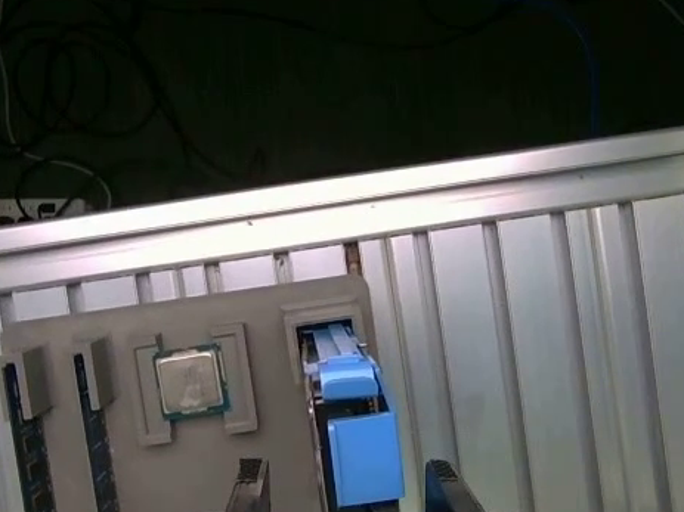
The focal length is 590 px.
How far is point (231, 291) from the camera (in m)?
0.330
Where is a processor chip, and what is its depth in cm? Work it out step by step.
Pixel: (192, 390)
Edges: (186, 349), (196, 415)
Apparent size = sqrt((196 - 186)**2 + (415 - 349)**2) = 67 px
Real size ~ 3.6 cm
Depth = focal length * real size / apparent size = 590 * 3.6 / 67 = 31.7 cm
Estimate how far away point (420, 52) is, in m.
1.180
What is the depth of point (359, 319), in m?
0.295
